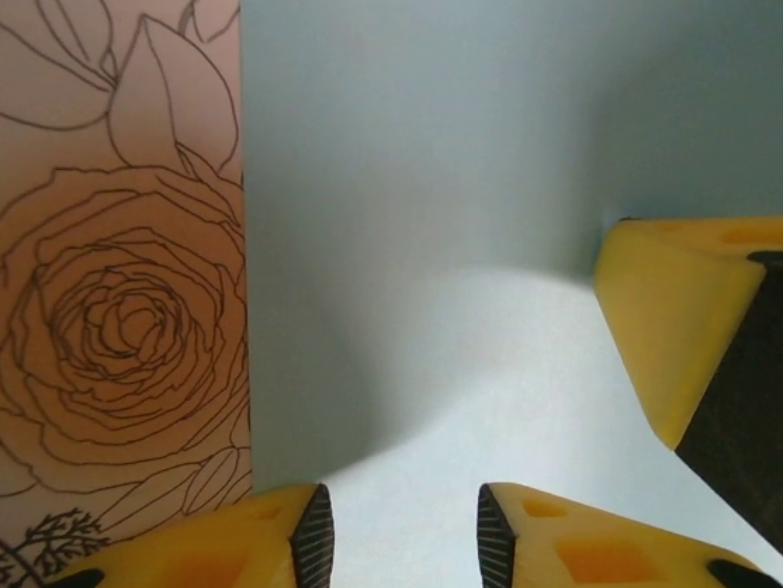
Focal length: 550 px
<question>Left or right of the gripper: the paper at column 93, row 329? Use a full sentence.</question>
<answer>The side of the gripper that the paper at column 93, row 329 is on is the left.</answer>
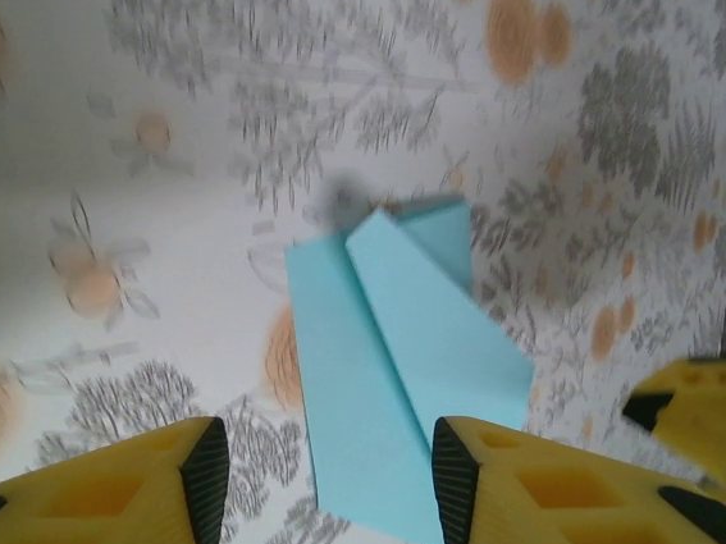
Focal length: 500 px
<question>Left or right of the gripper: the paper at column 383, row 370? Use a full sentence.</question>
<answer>The side of the gripper that the paper at column 383, row 370 is on is the right.</answer>
